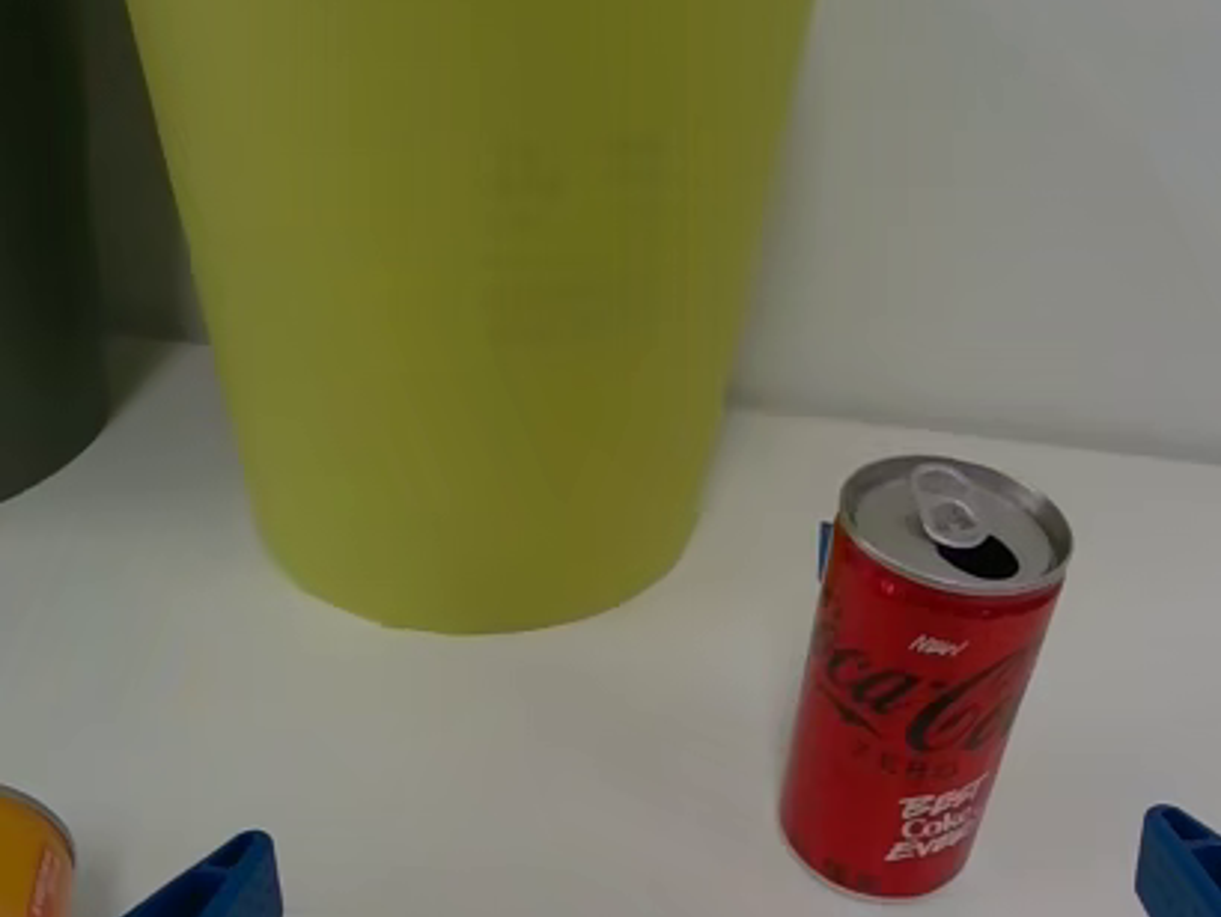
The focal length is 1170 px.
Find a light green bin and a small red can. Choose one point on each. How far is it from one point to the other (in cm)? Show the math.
Light green bin: pixel (480, 156), depth ≈ 27.3 cm
Small red can: pixel (918, 686), depth ≈ 25.5 cm
Gap across the image ≈ 15.7 cm
Depth gap = 27.3 − 25.5 = 1.8 cm
Distance = √(gap across the image² + depth gap²) = √(15.7² + 1.8²) = 15.8 cm
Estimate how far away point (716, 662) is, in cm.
37.1
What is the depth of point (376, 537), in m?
0.347
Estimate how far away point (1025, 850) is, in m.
0.319
